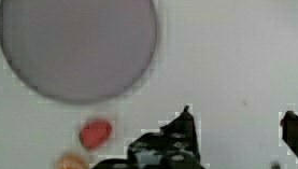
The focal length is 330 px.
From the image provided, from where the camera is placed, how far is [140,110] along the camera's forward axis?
1.773 ft

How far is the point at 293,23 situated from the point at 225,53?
11.8cm

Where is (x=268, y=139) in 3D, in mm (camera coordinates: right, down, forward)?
(189, 87, 518)

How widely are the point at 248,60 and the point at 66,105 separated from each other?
29.9 cm

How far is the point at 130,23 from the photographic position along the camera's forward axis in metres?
0.518

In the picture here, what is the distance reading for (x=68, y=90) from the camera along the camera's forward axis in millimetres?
534

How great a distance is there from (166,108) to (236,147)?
0.127m

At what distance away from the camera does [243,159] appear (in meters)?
0.523

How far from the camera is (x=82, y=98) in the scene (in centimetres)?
53.6

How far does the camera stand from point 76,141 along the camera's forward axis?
54.8 centimetres

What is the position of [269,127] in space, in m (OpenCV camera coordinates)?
(0.191, 0.068, 0.518)

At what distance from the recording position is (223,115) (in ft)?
1.723

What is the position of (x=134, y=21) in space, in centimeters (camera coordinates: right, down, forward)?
(-2.2, -9.8, 51.8)

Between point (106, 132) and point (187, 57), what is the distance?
0.176 metres

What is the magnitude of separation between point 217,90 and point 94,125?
20.5 cm

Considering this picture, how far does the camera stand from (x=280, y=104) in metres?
0.515

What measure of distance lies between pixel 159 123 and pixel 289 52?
0.777ft

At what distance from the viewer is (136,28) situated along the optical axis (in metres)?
0.519
